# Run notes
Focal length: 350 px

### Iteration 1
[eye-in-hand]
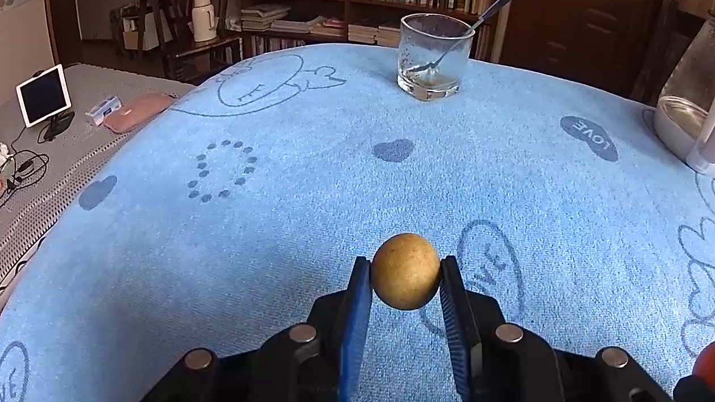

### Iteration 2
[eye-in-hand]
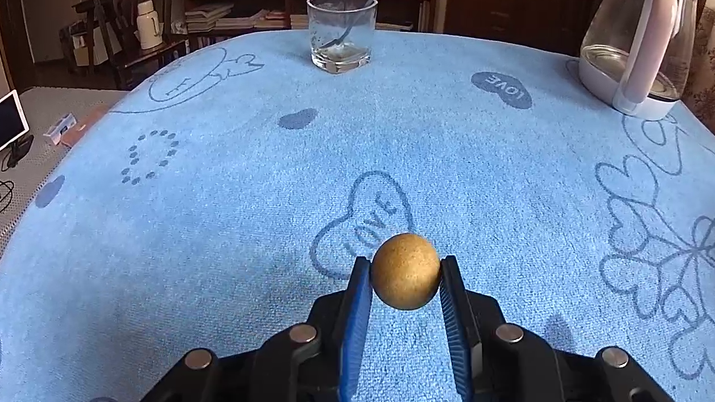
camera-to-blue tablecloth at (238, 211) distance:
19.9cm
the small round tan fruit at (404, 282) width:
2.3cm
